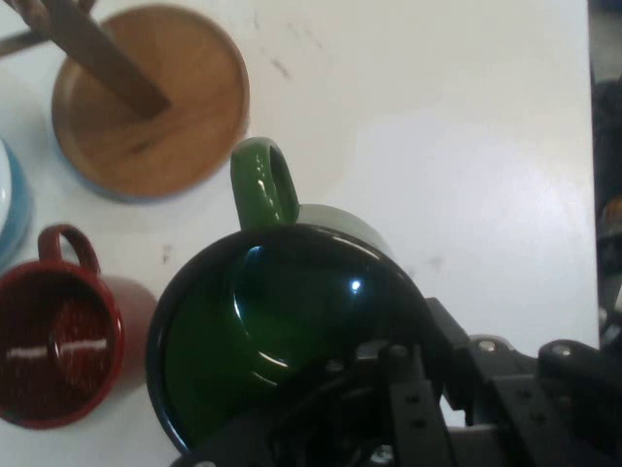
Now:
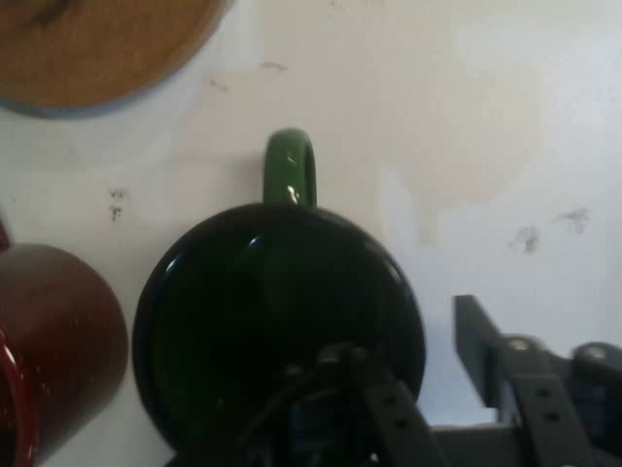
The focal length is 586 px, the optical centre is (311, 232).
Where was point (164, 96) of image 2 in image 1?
[198, 193]
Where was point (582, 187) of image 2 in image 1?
[437, 246]
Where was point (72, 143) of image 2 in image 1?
[142, 219]
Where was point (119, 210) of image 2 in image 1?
[167, 258]
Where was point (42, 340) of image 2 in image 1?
[127, 315]
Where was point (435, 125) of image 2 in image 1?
[353, 209]
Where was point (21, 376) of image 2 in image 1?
[119, 326]
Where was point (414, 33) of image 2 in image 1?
[340, 160]
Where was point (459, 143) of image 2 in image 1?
[366, 220]
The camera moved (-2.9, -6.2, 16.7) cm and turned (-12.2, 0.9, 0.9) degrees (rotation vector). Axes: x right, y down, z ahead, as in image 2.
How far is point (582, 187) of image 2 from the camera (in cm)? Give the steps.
In image 1: (437, 246)
Lens distortion: small
With the camera's turn undone = (437, 246) rotated by (12.2, -0.9, -0.9) degrees = (429, 118)
Parallax in x = 429 - 582 = -153 px
Pixels from centre = 429 - 311 = 118 px
Depth = (focal length × move right - pixels from centre × move ahead) / parallax = (586 × (-2.9) - 118 × 16.7) / (-153) = (-1699.4 - 1970.6) / (-153) = -3670 / (-153) = 24.0 cm
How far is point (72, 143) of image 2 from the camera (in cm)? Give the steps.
In image 1: (142, 219)
Lens distortion: small
With the camera's turn undone = (142, 219) rotated by (12.2, -0.9, -0.9) degrees = (126, 94)
Parallax in x = 126 - 72 = 54 px
Pixels from centre = 126 - 311 = -185 px
Depth = (focal length × move right - pixels from centre × move ahead) / parallax = (586 × (-2.9) - (-185) × 16.7) / 54 = (-1699.4 - (-3089.5)) / 54 = 1390.1 / 54 = 25.7 cm
